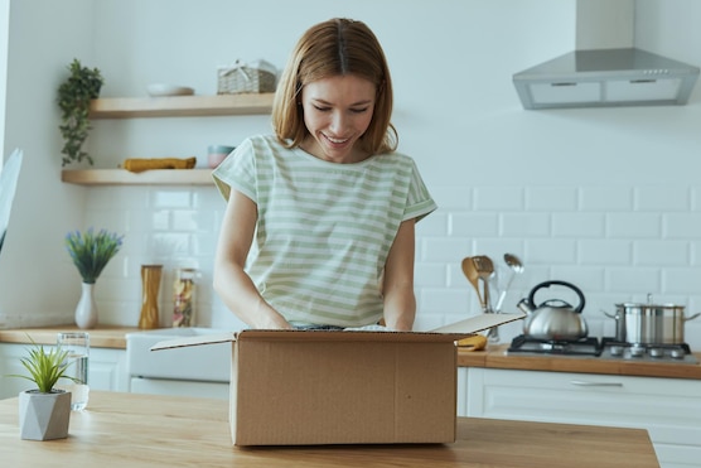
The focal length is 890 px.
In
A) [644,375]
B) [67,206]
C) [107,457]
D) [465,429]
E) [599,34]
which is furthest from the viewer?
[67,206]

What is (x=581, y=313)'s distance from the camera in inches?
135

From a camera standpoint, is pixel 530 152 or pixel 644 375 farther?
pixel 530 152

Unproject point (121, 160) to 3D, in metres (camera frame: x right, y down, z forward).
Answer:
(-1.05, -0.34, 4.12)

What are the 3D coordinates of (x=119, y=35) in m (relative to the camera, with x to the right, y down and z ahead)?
(-1.07, -0.92, 4.16)

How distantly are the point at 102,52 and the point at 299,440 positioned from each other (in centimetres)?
321

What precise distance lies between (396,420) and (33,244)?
2.83 meters

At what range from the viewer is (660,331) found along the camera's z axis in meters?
3.10

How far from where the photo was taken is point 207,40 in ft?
13.2

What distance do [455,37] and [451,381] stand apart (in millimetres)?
2533

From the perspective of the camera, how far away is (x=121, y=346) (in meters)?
3.39

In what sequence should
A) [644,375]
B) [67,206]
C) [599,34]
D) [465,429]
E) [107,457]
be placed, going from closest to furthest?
[107,457] < [465,429] < [644,375] < [599,34] < [67,206]

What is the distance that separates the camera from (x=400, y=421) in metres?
1.41

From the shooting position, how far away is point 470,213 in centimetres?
364

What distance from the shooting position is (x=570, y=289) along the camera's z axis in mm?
3501

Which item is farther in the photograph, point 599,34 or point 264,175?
point 599,34

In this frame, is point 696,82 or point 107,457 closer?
point 107,457

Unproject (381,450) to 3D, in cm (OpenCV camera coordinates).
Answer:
(5, 34, 140)

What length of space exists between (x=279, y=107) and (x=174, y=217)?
2.36 m

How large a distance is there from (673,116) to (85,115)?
2482mm

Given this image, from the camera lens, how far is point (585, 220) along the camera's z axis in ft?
11.5

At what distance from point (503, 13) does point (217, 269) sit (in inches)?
93.6

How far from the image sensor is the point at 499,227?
11.8 ft
